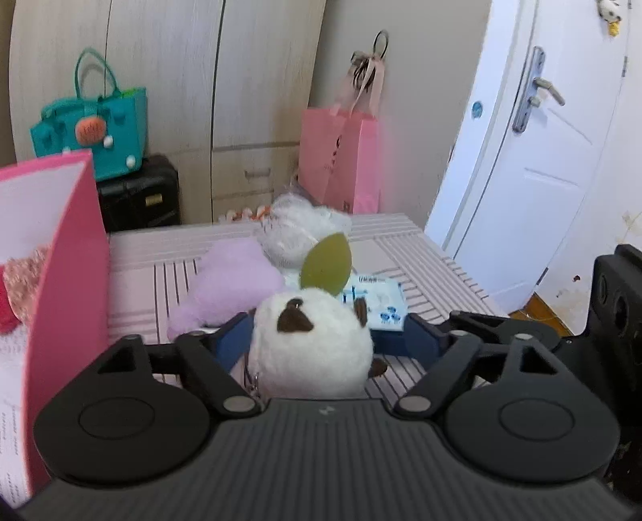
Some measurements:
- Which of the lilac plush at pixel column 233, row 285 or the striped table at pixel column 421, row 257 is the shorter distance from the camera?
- the lilac plush
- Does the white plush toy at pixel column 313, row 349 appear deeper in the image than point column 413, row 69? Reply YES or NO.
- NO
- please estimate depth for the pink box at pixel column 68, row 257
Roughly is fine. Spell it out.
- thirteen centimetres
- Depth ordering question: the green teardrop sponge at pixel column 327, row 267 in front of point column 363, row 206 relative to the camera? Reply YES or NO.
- YES
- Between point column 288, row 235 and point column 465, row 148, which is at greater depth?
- point column 465, row 148
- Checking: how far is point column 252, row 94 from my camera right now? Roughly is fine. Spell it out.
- eighty-eight centimetres
